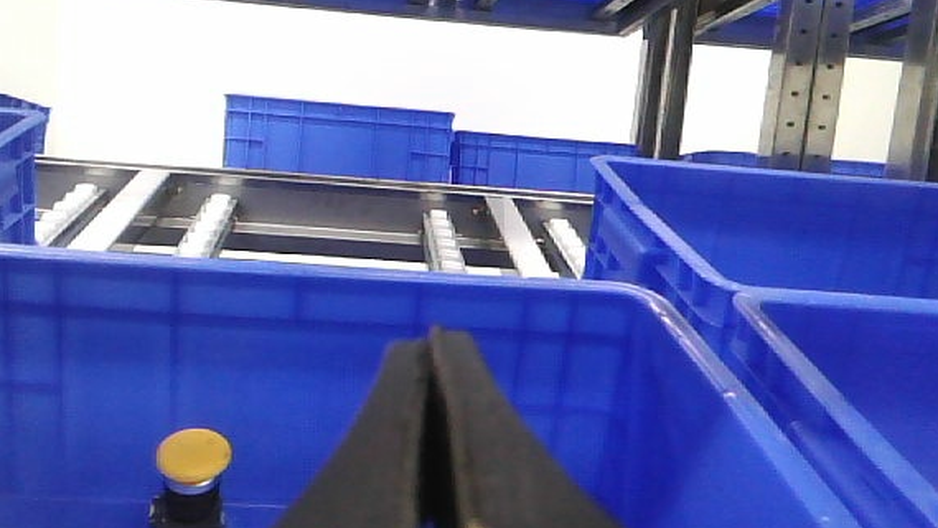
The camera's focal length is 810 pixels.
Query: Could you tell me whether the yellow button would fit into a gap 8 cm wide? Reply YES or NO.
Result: YES
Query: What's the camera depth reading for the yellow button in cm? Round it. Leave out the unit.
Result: 41
